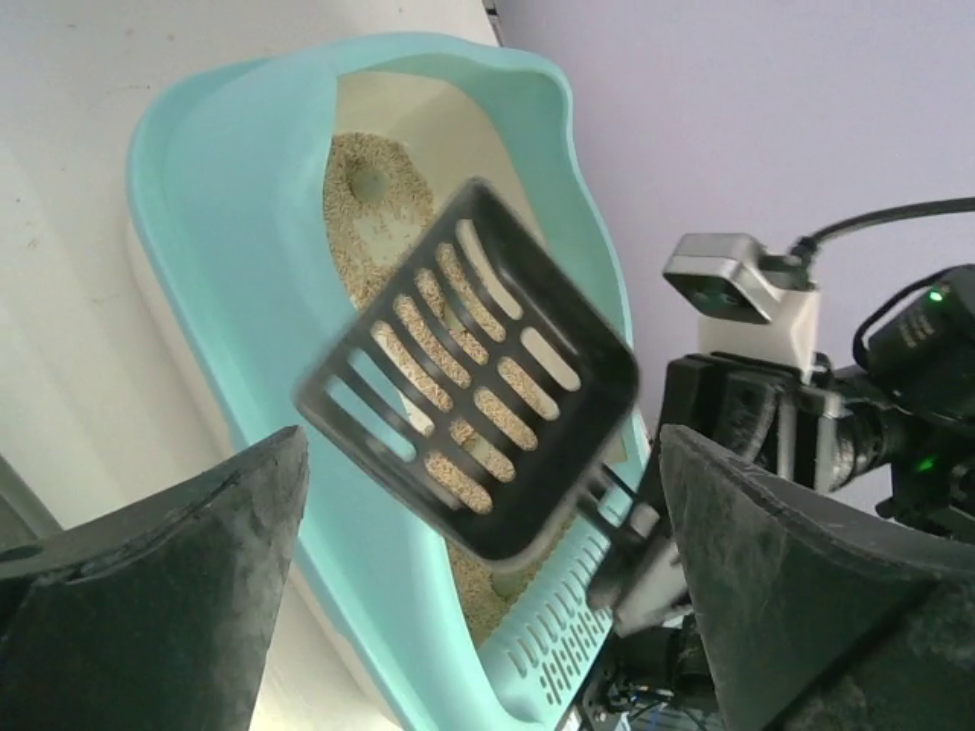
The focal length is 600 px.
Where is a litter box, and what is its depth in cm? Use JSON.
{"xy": [246, 296], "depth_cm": 26.8}
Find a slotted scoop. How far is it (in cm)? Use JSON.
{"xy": [540, 361], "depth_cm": 23.1}
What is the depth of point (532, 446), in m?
0.232
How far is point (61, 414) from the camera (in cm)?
30.3
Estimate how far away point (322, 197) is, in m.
0.253
